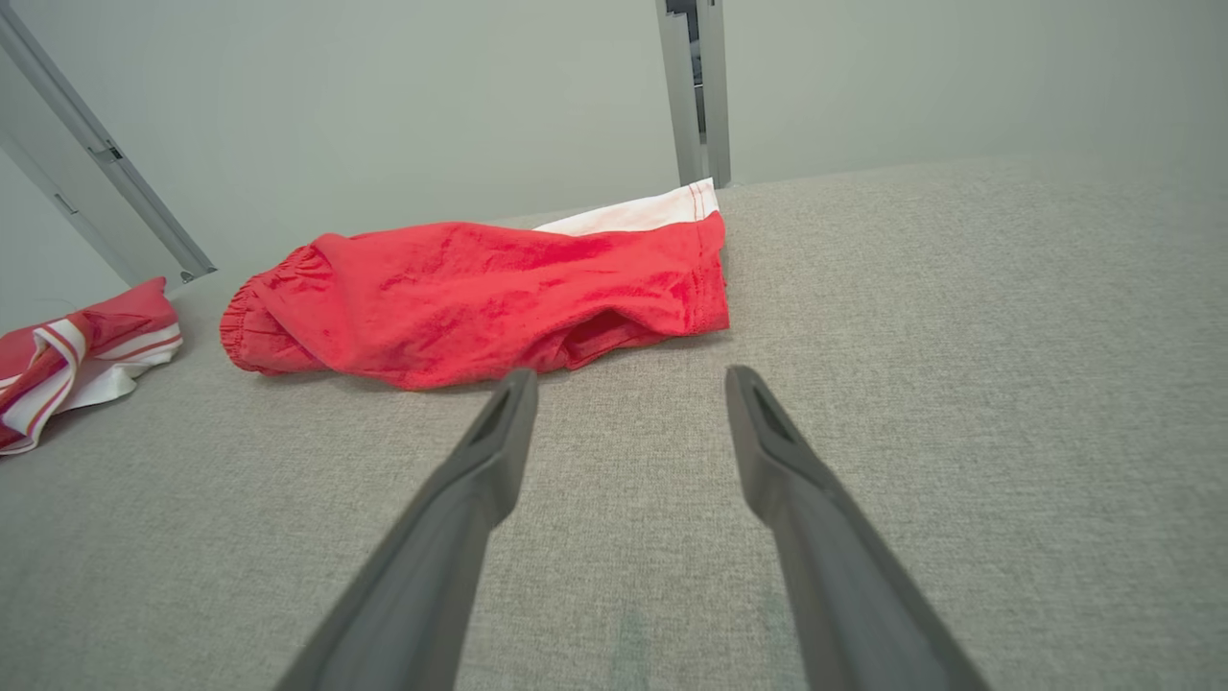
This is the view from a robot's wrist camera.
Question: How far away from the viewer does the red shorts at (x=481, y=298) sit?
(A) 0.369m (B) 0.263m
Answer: B

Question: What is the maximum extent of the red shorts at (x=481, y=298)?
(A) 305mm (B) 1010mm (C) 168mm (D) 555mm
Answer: A

